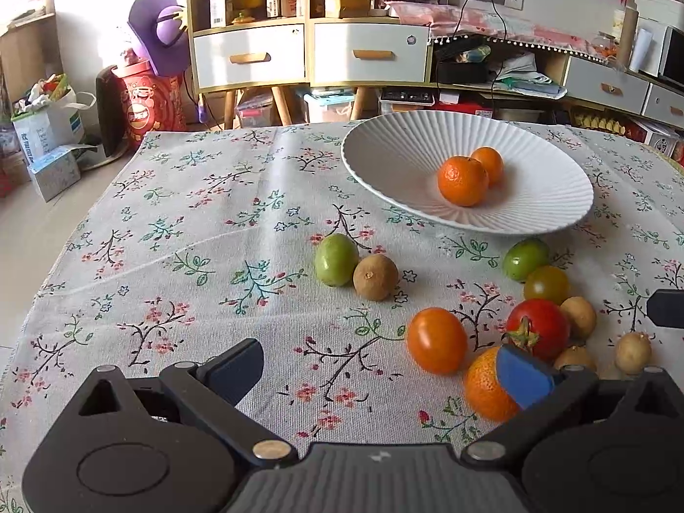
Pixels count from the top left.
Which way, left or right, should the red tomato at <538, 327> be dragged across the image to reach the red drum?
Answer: Left.
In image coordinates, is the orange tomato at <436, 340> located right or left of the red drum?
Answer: Right.
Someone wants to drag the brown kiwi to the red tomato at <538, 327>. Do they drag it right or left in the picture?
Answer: Right.
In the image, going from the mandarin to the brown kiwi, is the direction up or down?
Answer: Up.
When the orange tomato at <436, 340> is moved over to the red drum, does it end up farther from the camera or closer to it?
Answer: Farther.
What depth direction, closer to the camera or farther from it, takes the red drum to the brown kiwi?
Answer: Closer.
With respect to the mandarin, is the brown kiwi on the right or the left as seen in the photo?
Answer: Left.
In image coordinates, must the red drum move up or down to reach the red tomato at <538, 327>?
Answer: Down.
